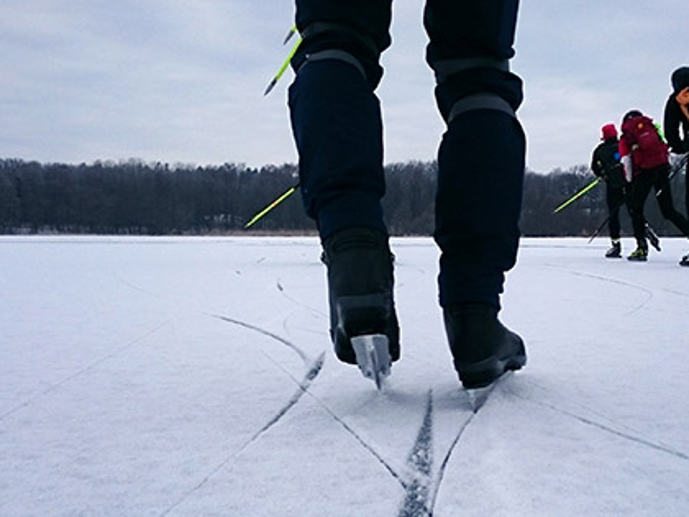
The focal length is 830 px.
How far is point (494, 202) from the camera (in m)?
1.782
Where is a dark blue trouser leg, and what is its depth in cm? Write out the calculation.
Pixel: (478, 205)
Endpoints: (469, 302), (488, 110)
Span in pixels = √((488 - 469)² + (302 - 110)²) = 193 px
Actual span ≈ 41.5 cm
Depth = focal length · actual span / span in pixels = 830 · 41.5 / 193 = 178.5 cm
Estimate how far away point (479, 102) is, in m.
1.816
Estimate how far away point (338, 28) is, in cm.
180.2
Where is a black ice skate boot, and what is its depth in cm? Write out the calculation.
Pixel: (361, 299)
Endpoints: (353, 228), (378, 386)
Span in pixels = √((378 - 353)² + (386 - 228)²) = 160 px
Actual span ≈ 33.1 cm
Depth = focal length · actual span / span in pixels = 830 · 33.1 / 160 = 171.7 cm
